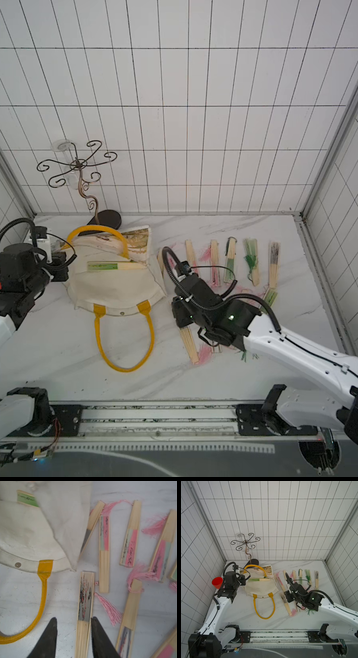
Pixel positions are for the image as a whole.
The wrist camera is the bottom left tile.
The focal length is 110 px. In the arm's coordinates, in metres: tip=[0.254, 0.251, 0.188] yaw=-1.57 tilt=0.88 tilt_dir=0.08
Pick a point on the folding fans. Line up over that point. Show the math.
Folding fans: pixel (85, 598)
Where the gripper would land: (82, 616)
Error right in the picture ≈ 0.008 m
Error up in the picture ≈ 0.036 m
Picture right, in the arm's axes = (cos(yaw), sin(yaw)) = (cos(-1.57), sin(-1.57)) = (0.001, -1.000)
Picture up, in the arm's axes = (-sin(yaw), cos(yaw)) = (1.000, 0.001)
Move = error right × picture right + error up × picture up = 0.008 × (0.001, -1.000) + 0.036 × (1.000, 0.001) = (0.036, -0.008) m
Goal = tip + move = (0.254, 0.251) + (0.036, -0.008) = (0.290, 0.243) m
Distance to move = √(0.036² + (-0.008)²) = 0.037 m
Lined up to begin with (within 0.02 m)? 0.037 ≥ 0.02, so no
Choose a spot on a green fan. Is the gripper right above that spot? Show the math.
Green fan: pixel (26, 499)
Where the gripper would land: (82, 616)
Error right in the picture ≈ -0.156 m
Error up in the picture ≈ 0.294 m
Picture right, in the arm's axes = (cos(yaw), sin(yaw)) = (cos(-1.57), sin(-1.57)) = (0.001, -1.000)
Picture up, in the arm's axes = (-sin(yaw), cos(yaw)) = (1.000, 0.001)
Move = error right × picture right + error up × picture up = -0.156 × (0.001, -1.000) + 0.294 × (1.000, 0.001) = (0.294, 0.156) m
Goal = tip + move = (0.254, 0.251) + (0.294, 0.156) = (0.548, 0.407) m
Distance to move = √(0.294² + 0.156²) = 0.333 m
Lined up (within 0.02 m)? 0.333 ≥ 0.02, so no
